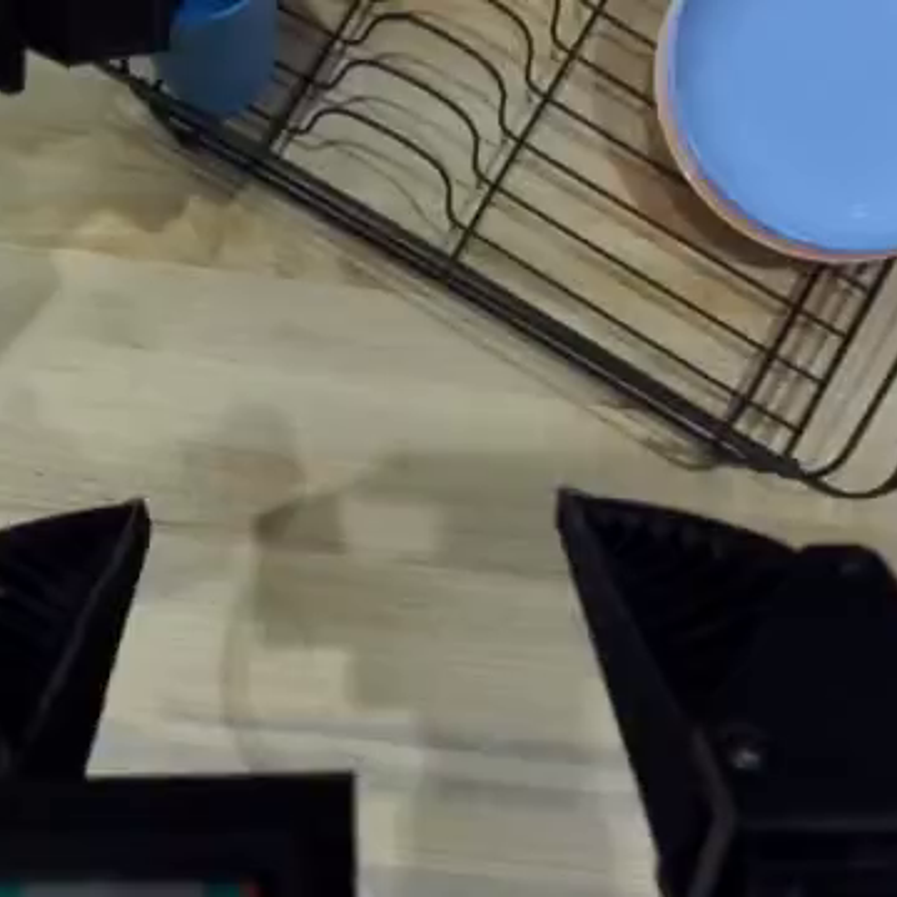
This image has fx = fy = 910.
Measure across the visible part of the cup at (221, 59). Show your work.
Real size ≈ 5.5 cm
Edge pixels: (155, 59), (275, 59)
Size in the image = 275 - 155 = 120 px
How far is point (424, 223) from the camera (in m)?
0.475
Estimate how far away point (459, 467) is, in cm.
46.6
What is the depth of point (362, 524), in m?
0.462
